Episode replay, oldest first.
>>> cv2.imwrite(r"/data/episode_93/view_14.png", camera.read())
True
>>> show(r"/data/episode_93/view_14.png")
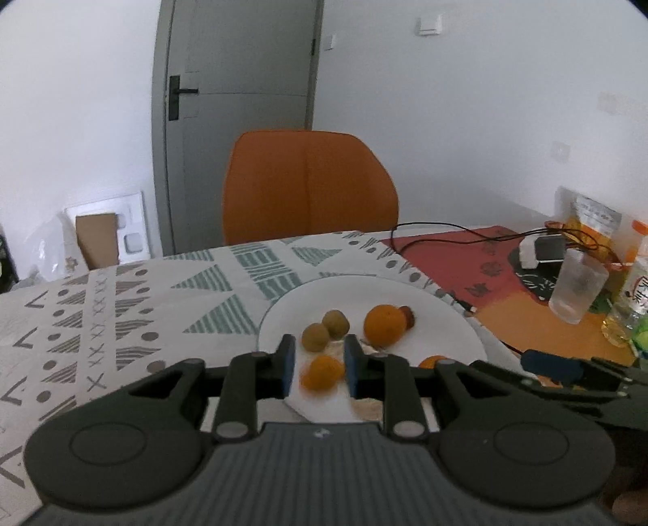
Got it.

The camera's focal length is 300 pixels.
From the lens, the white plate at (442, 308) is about 31.0 centimeters away.
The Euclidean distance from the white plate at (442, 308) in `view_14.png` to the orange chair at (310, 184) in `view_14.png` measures 55.3 centimeters.
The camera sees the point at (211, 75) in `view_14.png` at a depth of 122.2 centimeters.
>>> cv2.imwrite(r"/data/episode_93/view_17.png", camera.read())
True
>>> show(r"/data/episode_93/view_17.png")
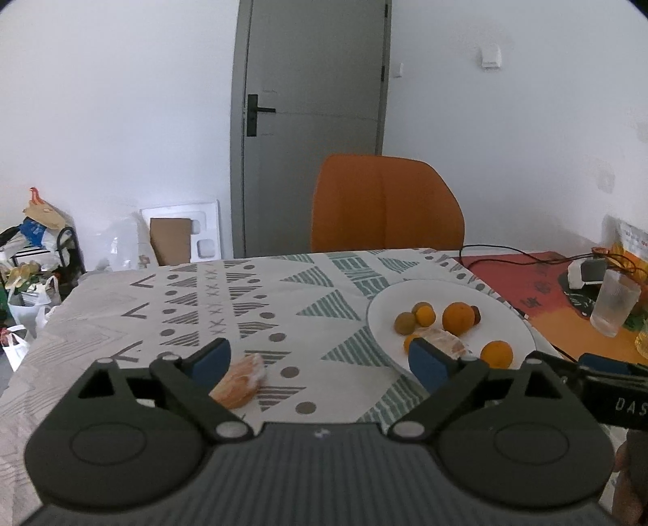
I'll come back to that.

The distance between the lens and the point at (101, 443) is 4.4 centimeters.
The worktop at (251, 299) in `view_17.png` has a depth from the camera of 40.2 centimeters.
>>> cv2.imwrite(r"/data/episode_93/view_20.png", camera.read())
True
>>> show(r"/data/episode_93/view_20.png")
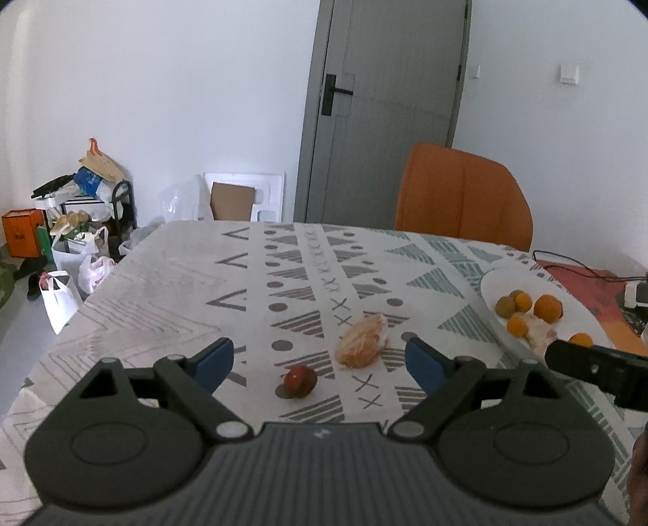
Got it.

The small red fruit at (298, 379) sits 20.9 centimeters from the camera.
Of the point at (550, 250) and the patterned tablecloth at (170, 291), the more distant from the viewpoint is the point at (550, 250).
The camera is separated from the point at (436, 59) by 134.1 centimeters.
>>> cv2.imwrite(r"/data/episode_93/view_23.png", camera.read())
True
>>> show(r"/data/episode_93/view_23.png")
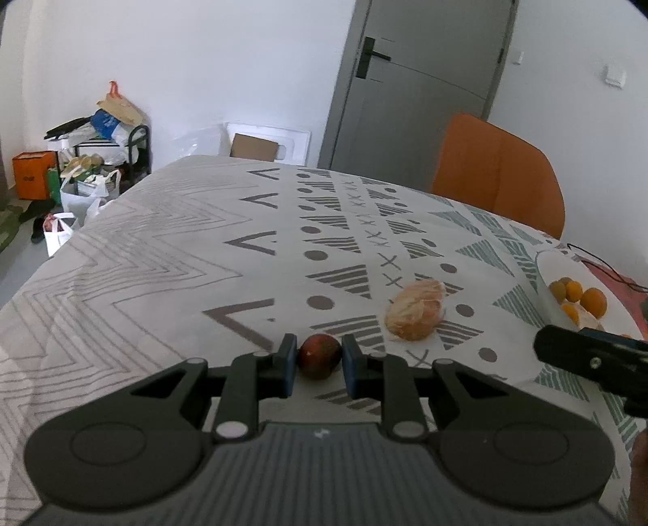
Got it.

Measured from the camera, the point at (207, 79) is 128.7 centimeters away.
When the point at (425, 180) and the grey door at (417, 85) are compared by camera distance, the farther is the point at (425, 180).
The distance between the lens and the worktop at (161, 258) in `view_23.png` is 20.8 centimeters.
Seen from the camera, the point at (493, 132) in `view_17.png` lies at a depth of 92.0 centimeters.
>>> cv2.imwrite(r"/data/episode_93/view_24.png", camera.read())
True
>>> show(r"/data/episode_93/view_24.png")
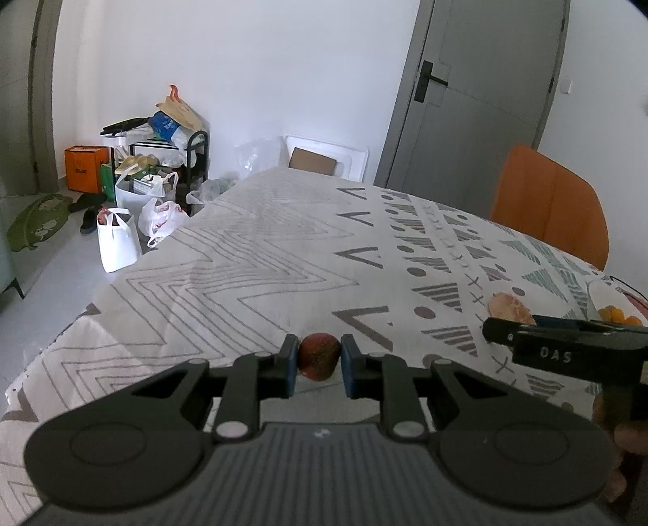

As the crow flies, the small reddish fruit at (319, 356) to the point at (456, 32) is 175.6 centimeters.
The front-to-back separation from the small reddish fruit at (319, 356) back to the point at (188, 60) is 120.6 centimeters.
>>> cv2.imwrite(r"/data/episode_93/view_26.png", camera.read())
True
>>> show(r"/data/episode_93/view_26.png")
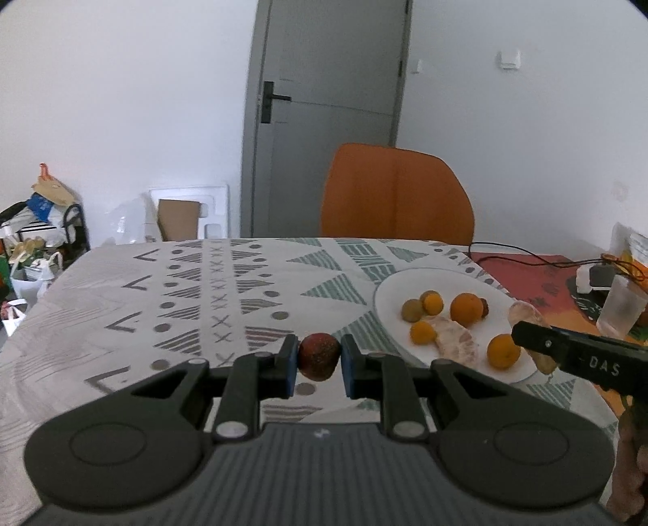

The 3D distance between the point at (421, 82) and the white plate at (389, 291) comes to 154.0 centimeters.
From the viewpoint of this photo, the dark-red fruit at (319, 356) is 13.0 centimeters away.
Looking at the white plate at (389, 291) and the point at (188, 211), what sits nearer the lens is the white plate at (389, 291).
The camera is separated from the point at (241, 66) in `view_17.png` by 128.4 centimeters.
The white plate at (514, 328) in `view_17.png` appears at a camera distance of 32.3 centimeters.
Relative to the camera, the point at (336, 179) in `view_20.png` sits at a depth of 166.7 centimeters.
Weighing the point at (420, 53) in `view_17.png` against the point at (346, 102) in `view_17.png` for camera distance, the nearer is the point at (420, 53) in `view_17.png`.
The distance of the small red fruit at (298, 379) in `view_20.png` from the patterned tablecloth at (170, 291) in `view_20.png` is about 18.8 centimeters.
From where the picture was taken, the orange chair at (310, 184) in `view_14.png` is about 76.7 centimeters away.
